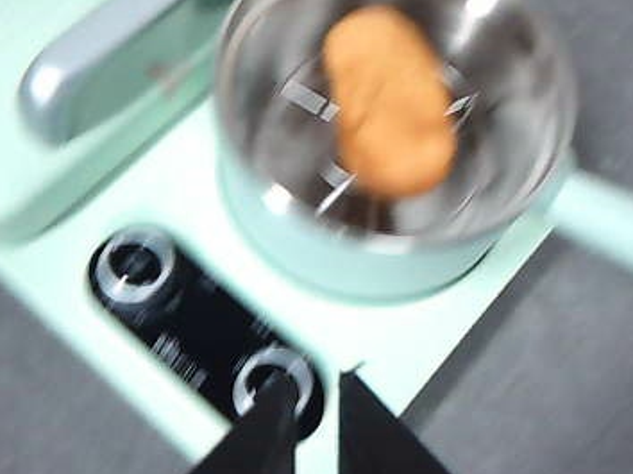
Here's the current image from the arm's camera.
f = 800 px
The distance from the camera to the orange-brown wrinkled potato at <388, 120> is 34.1 centimeters.
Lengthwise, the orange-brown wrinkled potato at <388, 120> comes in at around 9.1 centimeters.
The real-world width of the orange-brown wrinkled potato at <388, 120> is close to 5.1 centimeters.
